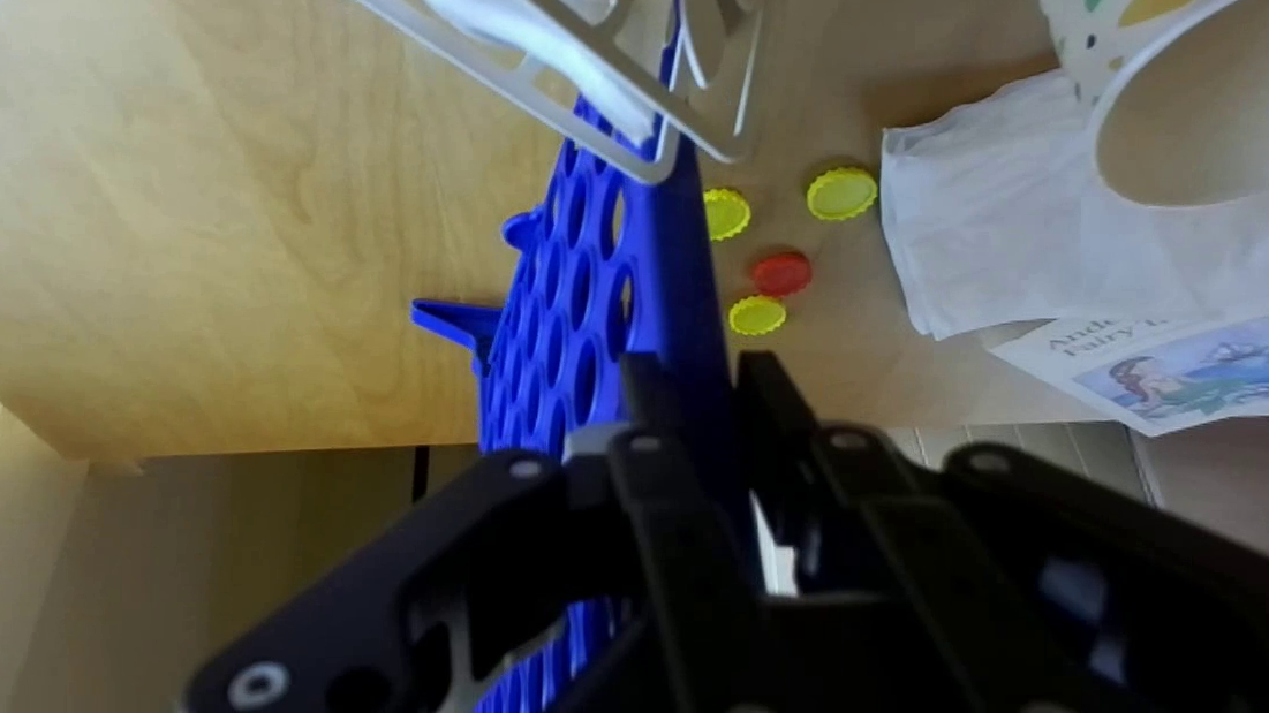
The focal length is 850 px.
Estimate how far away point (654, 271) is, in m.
0.166
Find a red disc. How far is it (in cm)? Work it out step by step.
Location: (784, 271)
Opposite edges: (755, 283), (811, 265)
Size in pixels = sqrt((811 - 755)**2 + (283 - 265)**2) = 59 px
True size ~ 3.1 cm
Depth = focal length * true size / size in pixels = 850 * 3.1 / 59 = 44.7 cm
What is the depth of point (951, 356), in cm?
53.9
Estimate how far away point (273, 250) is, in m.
0.445
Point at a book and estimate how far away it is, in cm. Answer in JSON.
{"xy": [1169, 374], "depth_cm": 51.9}
